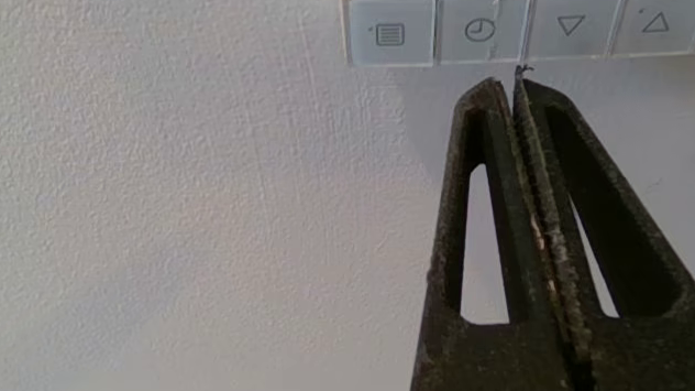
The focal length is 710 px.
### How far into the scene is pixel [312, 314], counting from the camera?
approximately 21.8 cm

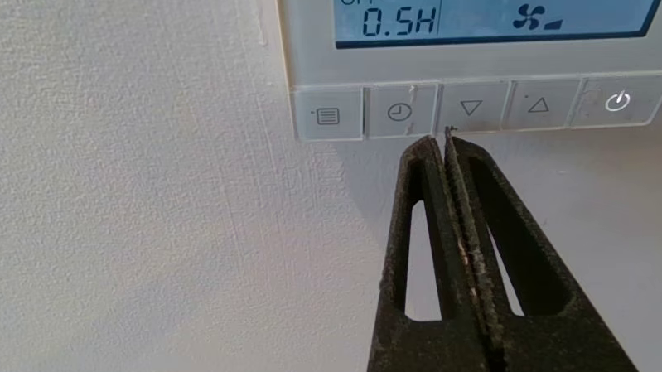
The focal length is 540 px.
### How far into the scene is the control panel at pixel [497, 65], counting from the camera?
approximately 10.6 cm

